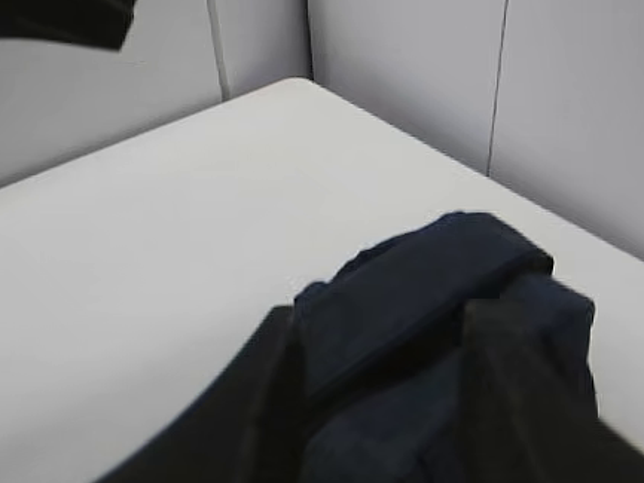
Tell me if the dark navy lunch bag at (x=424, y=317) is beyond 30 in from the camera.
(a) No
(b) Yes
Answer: a
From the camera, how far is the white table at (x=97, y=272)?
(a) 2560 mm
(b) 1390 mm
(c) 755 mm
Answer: c
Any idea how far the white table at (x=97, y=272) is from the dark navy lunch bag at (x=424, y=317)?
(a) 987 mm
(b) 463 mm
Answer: b
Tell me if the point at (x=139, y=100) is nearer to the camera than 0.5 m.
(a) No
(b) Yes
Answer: a
